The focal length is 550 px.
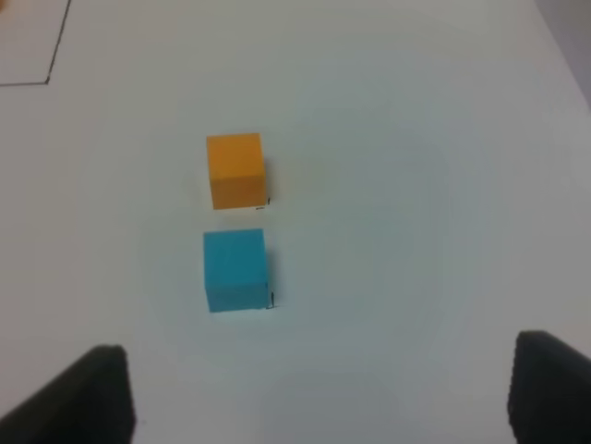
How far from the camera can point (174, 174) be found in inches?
17.50

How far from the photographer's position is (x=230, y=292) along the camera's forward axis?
1.172 ft

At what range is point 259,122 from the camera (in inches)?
18.87

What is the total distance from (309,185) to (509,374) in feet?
0.646

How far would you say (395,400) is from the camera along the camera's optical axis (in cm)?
34.8

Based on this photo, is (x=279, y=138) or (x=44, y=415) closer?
(x=44, y=415)

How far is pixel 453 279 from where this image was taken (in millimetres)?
398

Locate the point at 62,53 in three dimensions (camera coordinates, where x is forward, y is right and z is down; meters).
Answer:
(0.520, -0.214, -0.159)

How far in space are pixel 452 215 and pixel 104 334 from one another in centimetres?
26.6

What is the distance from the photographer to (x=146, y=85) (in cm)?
50.0

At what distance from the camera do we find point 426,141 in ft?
1.550

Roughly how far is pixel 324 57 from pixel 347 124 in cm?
8.7

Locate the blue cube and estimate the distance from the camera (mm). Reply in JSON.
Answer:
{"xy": [237, 268], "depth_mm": 355}

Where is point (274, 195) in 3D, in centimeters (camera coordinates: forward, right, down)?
(43.6, -1.5, -2.3)

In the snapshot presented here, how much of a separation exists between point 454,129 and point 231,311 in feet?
0.822

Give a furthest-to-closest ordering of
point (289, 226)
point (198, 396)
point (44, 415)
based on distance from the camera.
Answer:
1. point (289, 226)
2. point (198, 396)
3. point (44, 415)

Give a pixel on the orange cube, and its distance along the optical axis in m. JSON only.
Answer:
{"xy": [235, 170], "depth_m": 0.397}

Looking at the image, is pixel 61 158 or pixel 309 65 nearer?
pixel 61 158

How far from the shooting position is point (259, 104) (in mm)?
492
